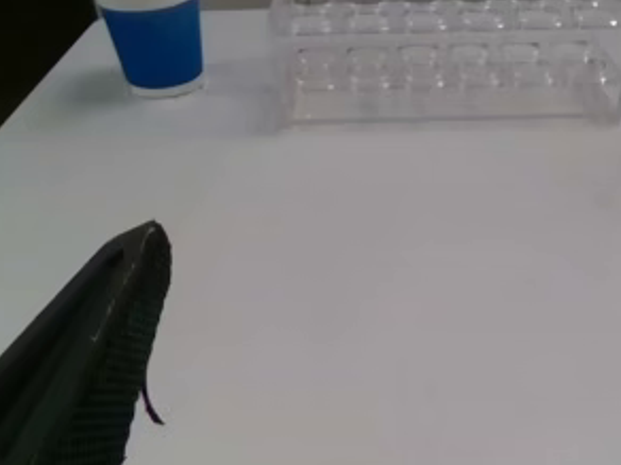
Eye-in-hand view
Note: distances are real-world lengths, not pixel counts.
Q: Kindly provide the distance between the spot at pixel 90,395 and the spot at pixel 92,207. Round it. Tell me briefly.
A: It comes to 35 cm.
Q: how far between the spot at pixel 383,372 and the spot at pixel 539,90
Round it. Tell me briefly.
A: Straight line: 26 cm.
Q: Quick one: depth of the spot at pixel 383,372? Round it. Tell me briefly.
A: 30 cm.
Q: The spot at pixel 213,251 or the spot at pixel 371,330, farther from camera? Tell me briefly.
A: The spot at pixel 213,251 is the farther one.
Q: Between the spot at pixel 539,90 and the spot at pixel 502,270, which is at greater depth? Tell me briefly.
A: The spot at pixel 539,90 sits farther back.
